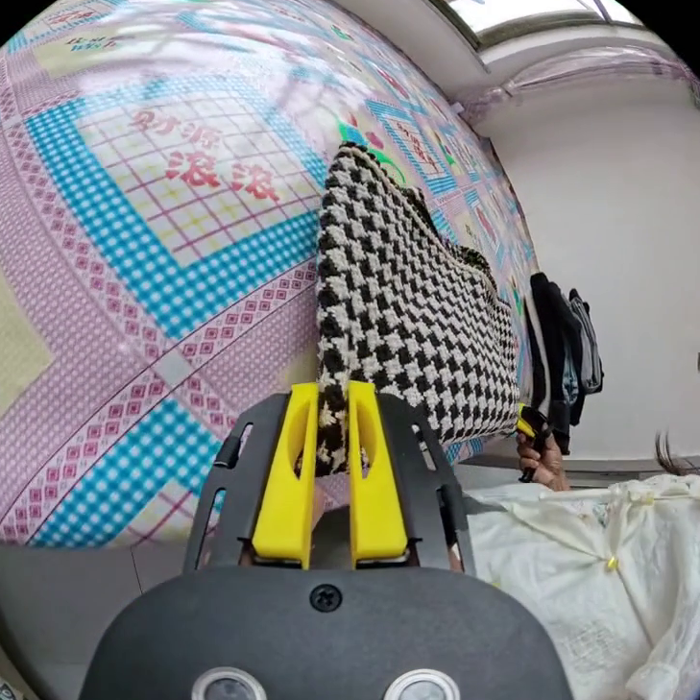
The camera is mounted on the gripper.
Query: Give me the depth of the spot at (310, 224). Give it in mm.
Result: Maybe 245 millimetres.
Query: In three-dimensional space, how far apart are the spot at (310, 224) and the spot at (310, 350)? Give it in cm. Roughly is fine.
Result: 12 centimetres
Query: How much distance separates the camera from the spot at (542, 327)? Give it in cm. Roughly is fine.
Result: 91 centimetres, roughly.
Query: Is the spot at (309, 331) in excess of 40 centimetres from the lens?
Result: No.
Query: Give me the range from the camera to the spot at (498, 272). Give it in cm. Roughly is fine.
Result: About 76 centimetres.
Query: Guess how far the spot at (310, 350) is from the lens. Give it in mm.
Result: I'd estimate 220 millimetres.
